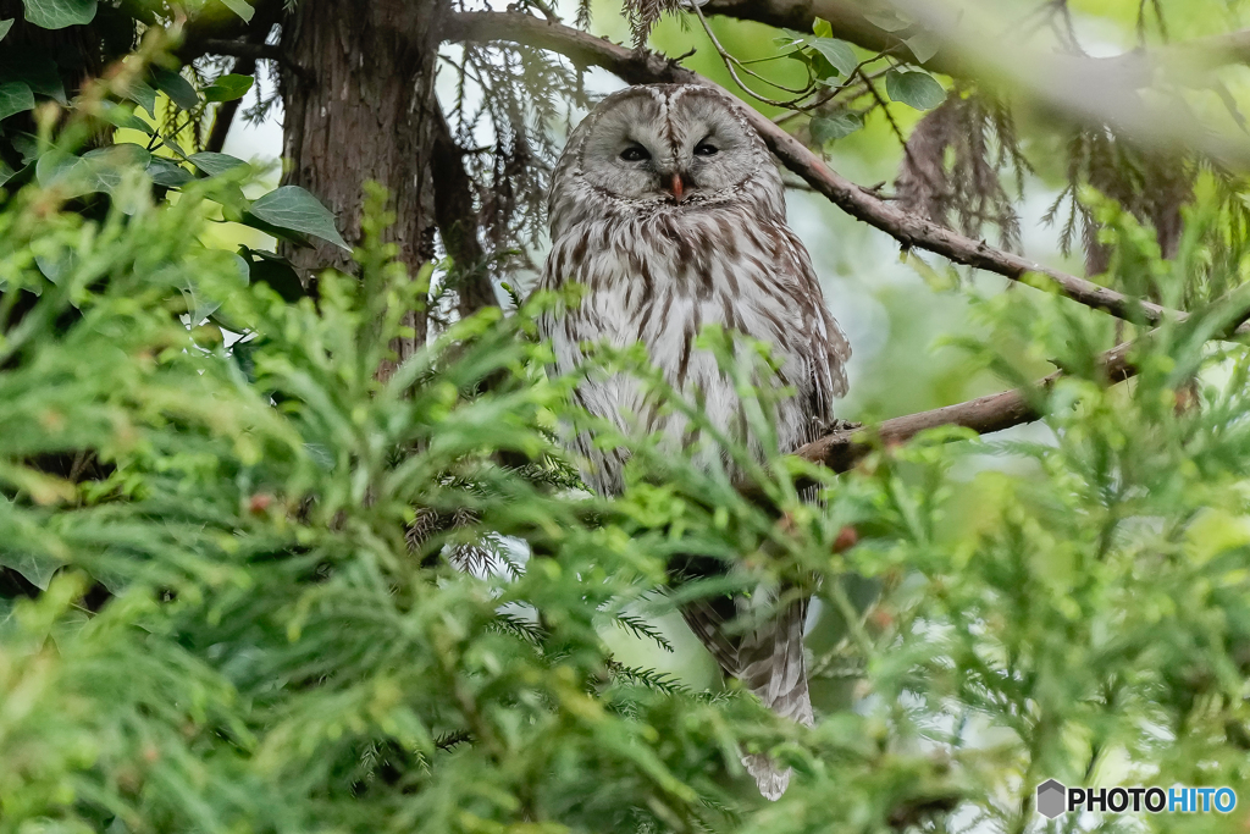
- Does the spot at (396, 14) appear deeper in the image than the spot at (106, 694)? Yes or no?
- yes
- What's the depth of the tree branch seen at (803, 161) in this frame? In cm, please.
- Looking through the camera, the tree branch seen at (803, 161) is about 130.7 centimetres away.
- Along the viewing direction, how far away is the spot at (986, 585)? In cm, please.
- From where the picture was taken, the spot at (986, 585) is about 82.0 centimetres away.
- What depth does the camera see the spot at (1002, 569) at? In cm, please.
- The picture puts the spot at (1002, 569) at a depth of 81.9 centimetres.
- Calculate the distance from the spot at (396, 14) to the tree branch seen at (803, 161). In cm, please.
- The 3D distance between the spot at (396, 14) and the tree branch seen at (803, 161) comes to 30.5 centimetres.
